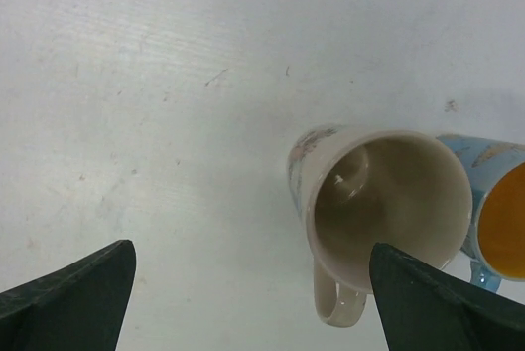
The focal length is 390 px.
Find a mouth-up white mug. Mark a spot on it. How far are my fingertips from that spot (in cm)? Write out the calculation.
Where the fingertips would meet: pixel (252, 249), depth ~ 14.9 cm
Mouth-up white mug: pixel (366, 186), depth ~ 33.8 cm
Forward = object depth - fingertip depth = 33.8 - 14.9 = 18.9 cm
Right of the fingertips ~ 9.5 cm
Down from the fingertips ~ -3.0 cm
Distance = sqrt(forward**2 + right**2 + down**2) = sqrt(18.9**2 + 9.5**2 + (-3.0)**2) = 21.4 cm
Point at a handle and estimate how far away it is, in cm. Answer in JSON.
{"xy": [339, 309], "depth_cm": 24.3}
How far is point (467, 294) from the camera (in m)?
0.090
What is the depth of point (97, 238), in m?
0.341
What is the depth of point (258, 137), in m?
0.328
